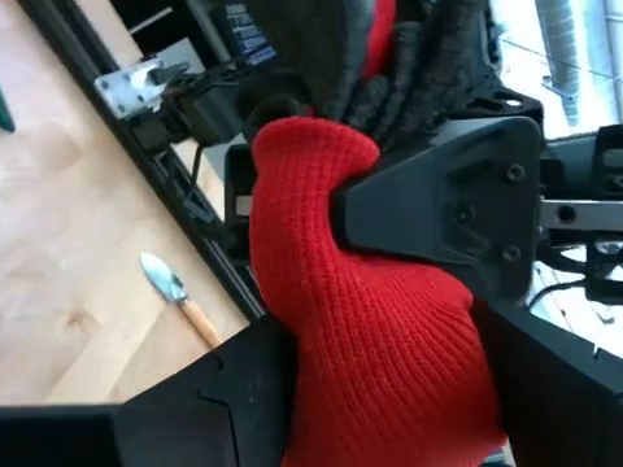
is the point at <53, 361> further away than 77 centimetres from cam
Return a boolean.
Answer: False
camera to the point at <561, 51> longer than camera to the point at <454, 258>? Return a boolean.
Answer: True
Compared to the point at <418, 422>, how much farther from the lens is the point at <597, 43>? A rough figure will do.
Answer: About 322 centimetres
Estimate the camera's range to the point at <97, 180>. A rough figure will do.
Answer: About 52 centimetres
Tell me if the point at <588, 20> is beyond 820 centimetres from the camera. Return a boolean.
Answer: False
